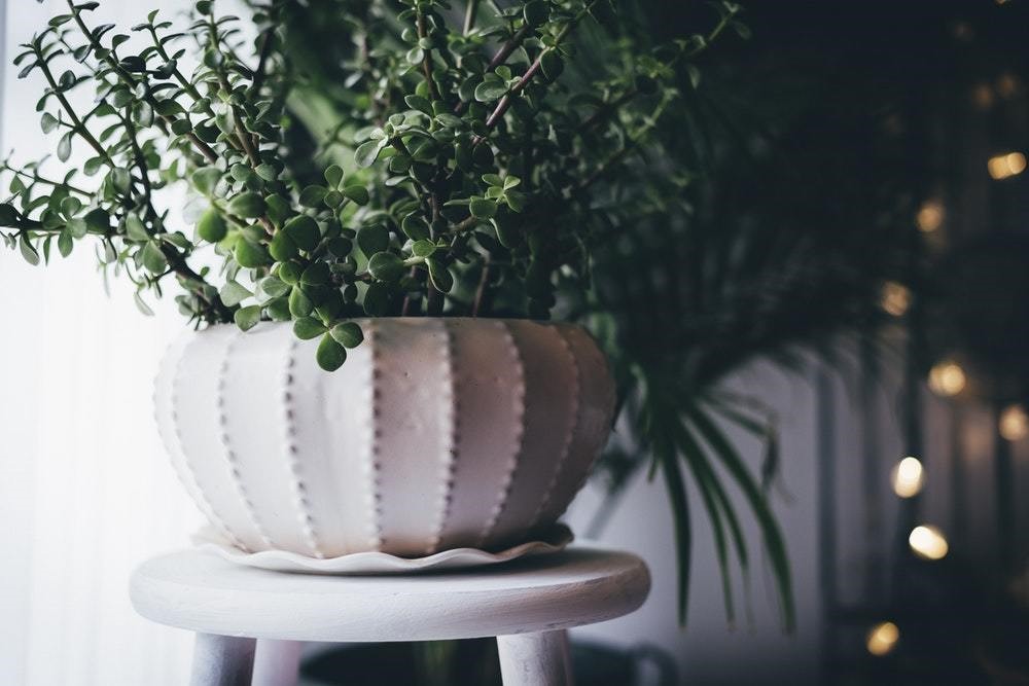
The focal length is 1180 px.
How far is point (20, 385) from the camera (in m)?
0.90
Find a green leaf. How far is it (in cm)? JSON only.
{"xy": [757, 508], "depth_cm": 91.0}
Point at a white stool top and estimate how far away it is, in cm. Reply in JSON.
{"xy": [389, 600], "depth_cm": 63.6}
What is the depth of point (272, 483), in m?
0.67
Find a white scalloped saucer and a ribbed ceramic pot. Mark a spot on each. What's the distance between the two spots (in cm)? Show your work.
White scalloped saucer: pixel (381, 557), depth ≈ 66.5 cm
Ribbed ceramic pot: pixel (384, 432), depth ≈ 65.1 cm
Difference across the image ≈ 7.2 cm
Depth difference = 66.5 - 65.1 = 1.4 cm
Straight-line distance = sqrt(difference across the image^2 + depth difference^2) = sqrt(7.2^2 + 1.4^2) = 7.3 cm
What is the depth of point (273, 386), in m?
0.66
